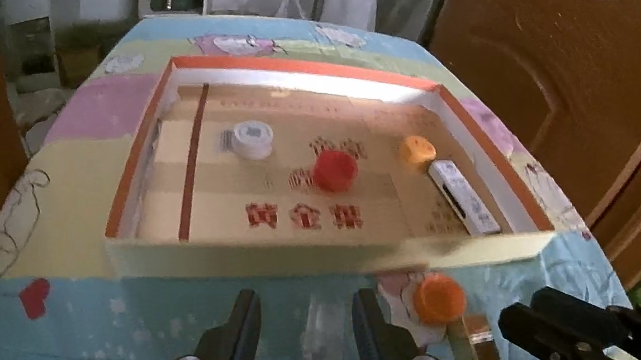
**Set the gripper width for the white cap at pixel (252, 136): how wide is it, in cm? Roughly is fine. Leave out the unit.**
3

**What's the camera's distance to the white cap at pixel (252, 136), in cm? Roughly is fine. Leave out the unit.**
24

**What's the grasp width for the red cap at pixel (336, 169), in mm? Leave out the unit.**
29

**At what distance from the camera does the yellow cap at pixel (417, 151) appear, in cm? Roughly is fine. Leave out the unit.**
27

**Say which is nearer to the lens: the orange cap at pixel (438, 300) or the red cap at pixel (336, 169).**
orange cap

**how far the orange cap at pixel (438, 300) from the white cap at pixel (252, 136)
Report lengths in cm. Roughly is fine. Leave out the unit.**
17

